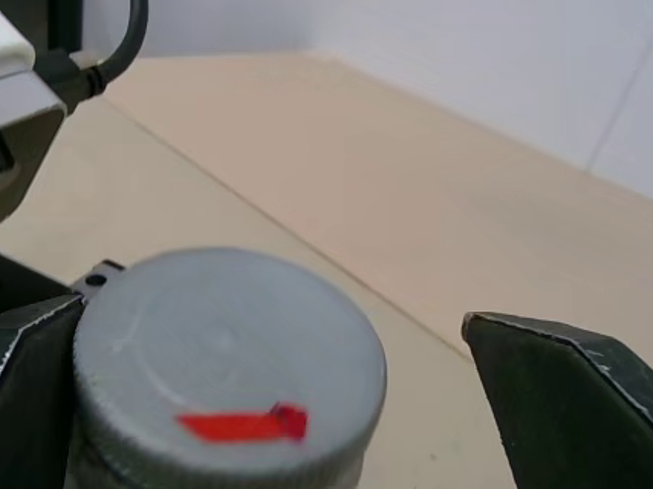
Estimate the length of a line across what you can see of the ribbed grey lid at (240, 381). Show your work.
Actual size ≈ 4.2 cm
Edge pixels: (77, 381), (384, 381)
Size in pixels = 384 − 77 = 307 px
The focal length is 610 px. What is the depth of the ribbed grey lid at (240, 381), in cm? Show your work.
Depth = focal length × actual size / size in pixels = 610 × 4.2 / 307 = 8.3 cm
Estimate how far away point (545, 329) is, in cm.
8.2
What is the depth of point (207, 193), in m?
0.43
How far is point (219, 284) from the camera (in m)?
0.10
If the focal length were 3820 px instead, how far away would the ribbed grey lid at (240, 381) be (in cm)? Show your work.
Depth = focal length × actual size / size in pixels = 3820 × 4.2 / 307 = 52.3 cm
